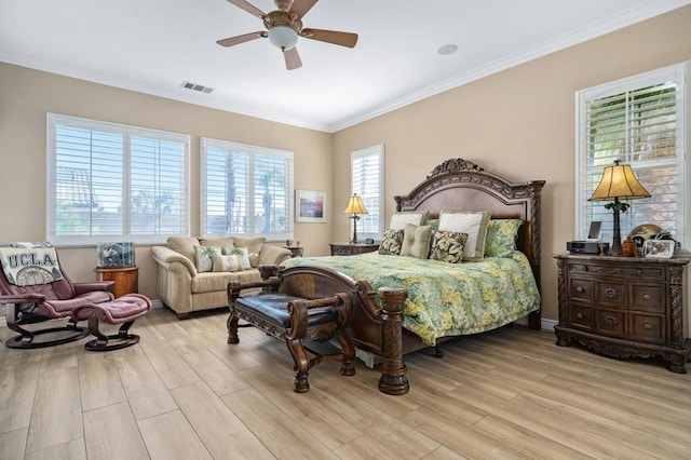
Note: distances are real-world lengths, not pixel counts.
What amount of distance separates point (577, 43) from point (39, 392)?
5.45 metres

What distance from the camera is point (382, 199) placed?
5844 mm

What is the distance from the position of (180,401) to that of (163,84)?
4.29m

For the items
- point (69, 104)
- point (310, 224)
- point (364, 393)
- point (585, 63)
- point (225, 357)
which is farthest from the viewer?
point (310, 224)

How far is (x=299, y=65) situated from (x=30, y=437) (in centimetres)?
332

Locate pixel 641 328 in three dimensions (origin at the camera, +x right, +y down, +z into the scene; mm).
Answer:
(2329, 776, 2807)

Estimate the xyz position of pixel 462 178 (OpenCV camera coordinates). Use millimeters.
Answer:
(1483, -649, 4520)

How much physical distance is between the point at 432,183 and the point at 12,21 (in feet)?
15.7

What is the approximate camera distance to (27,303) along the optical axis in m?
3.17

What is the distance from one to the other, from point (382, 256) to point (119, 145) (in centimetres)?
378

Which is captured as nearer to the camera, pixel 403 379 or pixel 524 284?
pixel 403 379

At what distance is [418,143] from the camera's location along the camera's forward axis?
5277mm

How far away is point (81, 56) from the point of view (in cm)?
408

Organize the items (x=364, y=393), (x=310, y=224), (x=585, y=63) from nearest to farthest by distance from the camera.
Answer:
(x=364, y=393) → (x=585, y=63) → (x=310, y=224)

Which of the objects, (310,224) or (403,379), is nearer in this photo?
(403,379)

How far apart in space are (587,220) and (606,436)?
2293 mm

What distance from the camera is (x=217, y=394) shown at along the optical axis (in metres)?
2.34

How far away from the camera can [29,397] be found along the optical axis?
7.50 ft

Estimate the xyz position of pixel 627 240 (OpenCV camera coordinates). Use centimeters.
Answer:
(235, 9, 297)

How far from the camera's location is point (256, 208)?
19.6 ft

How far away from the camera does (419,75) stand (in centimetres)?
461

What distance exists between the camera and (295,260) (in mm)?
3645

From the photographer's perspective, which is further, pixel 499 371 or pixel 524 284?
pixel 524 284
